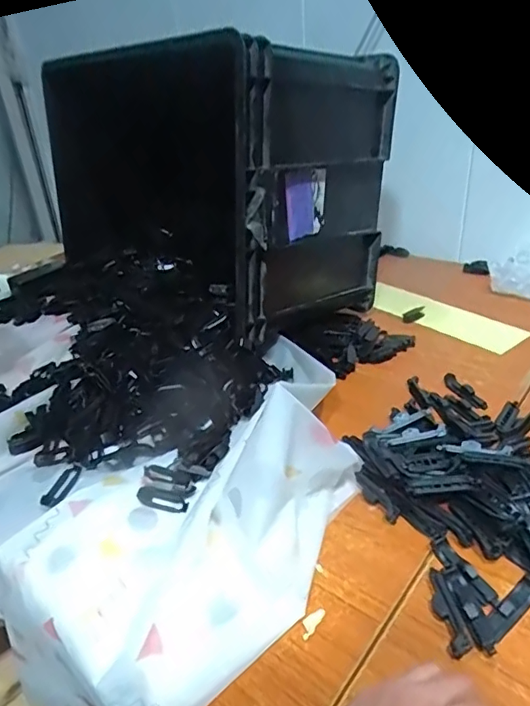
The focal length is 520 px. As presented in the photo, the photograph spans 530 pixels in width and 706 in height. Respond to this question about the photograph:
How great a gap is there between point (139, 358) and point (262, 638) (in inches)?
17.22

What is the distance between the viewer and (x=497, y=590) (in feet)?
1.541

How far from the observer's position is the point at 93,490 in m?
0.578

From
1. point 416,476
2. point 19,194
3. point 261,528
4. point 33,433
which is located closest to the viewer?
point 261,528

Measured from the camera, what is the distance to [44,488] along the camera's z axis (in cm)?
58.4

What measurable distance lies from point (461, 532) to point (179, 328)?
1.632 ft

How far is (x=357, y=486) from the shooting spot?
0.586 meters

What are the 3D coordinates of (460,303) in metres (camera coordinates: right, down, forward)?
(0.364, -0.093, 0.968)

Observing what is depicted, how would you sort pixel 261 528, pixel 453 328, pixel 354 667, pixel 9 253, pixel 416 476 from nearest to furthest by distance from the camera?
1. pixel 354 667
2. pixel 261 528
3. pixel 416 476
4. pixel 453 328
5. pixel 9 253

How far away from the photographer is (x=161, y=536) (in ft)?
1.765

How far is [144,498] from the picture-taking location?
573 mm

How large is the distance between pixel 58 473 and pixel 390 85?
0.703 m

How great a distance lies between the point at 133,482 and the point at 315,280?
0.415m

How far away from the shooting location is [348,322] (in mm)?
867

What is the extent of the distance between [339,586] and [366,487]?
0.414 ft

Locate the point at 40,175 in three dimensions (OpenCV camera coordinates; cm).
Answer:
(-75.9, -60.1, 175.9)

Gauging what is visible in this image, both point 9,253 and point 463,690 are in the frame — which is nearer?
point 463,690

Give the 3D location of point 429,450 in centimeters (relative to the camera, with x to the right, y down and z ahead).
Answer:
(18.7, 11.0, 59.1)

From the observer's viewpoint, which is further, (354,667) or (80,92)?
(80,92)

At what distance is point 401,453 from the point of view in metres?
0.584

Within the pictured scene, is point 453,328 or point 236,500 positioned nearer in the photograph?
point 236,500

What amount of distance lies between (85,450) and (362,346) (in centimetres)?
43.6

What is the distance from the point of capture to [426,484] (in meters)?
0.528
